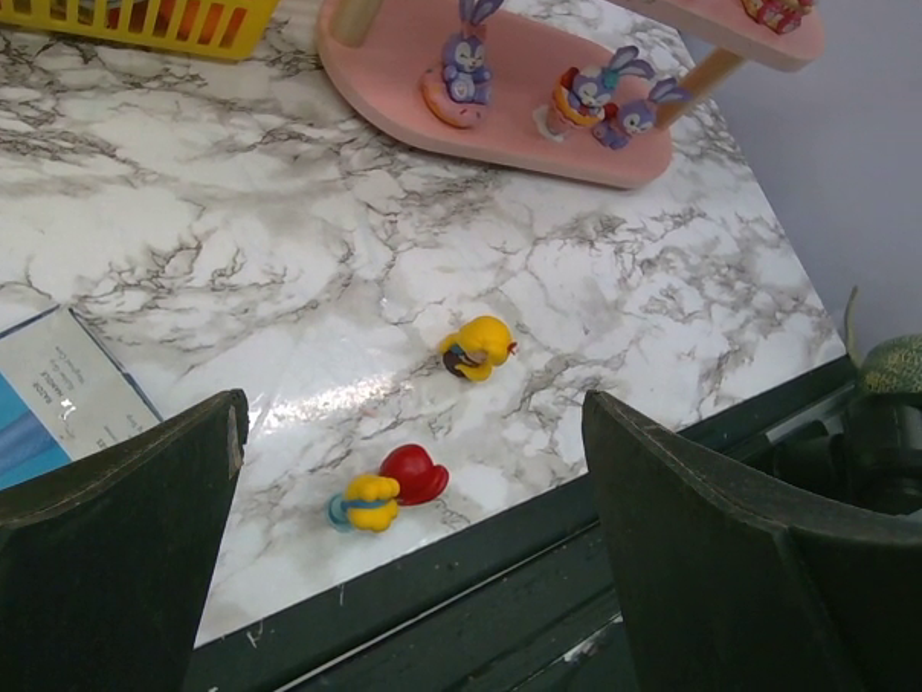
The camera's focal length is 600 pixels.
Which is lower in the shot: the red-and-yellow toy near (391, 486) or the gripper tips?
The red-and-yellow toy near (391, 486) is lower in the shot.
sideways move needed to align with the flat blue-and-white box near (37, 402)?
18.3 cm to the left or so.
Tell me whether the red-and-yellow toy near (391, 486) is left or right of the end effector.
Left, judging by the image.
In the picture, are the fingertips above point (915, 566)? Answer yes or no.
Yes.
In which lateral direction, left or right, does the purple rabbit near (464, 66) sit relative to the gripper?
Right, judging by the image.
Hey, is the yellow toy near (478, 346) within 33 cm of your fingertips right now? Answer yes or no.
yes
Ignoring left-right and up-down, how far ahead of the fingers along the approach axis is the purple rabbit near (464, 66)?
Close to 37.7 cm.
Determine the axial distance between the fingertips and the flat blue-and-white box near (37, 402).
The flat blue-and-white box near (37, 402) is 7.3 cm ahead.
